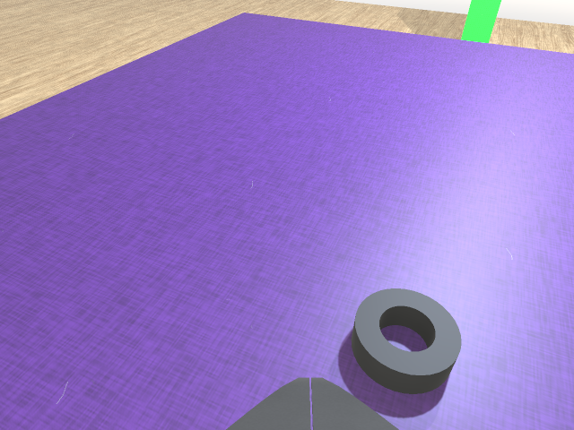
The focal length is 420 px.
**Question:** Is the spot at pixel column 247, row 92 or is the spot at pixel column 385, row 399 the farther one from the camera?
**Answer:** spot at pixel column 247, row 92

**Question:** Checking: how far is the spot at pixel column 491, row 202 from my camera right now (centimeters)?
**Answer:** 37.3

**Question:** Can you tell how far the spot at pixel column 205, row 69 is from the camera (centimeters)?
**Answer:** 63.0

